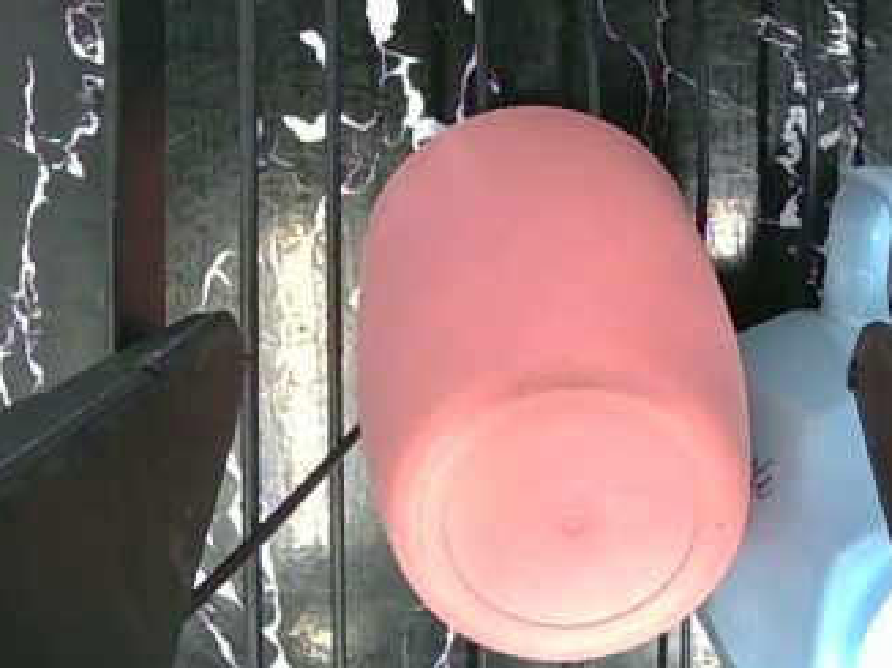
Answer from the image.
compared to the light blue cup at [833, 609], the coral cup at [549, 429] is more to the left in this shot.
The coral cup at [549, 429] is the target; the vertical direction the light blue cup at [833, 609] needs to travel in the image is up.
